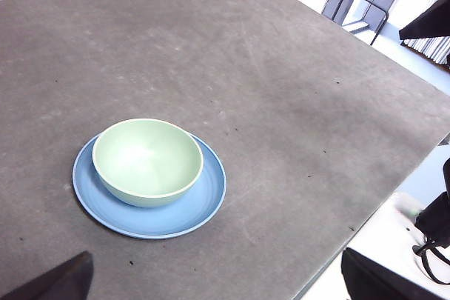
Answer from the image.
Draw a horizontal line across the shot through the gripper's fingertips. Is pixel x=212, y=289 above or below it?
below
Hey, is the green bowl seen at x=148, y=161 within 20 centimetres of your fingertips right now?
no
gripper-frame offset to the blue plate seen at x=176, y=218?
left by 5.6 centimetres / down by 13.2 centimetres / forward by 28.6 centimetres
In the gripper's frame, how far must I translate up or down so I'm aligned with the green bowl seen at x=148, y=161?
down by 7.7 centimetres
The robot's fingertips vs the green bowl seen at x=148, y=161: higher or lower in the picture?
lower
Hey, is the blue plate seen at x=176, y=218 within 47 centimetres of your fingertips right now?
yes
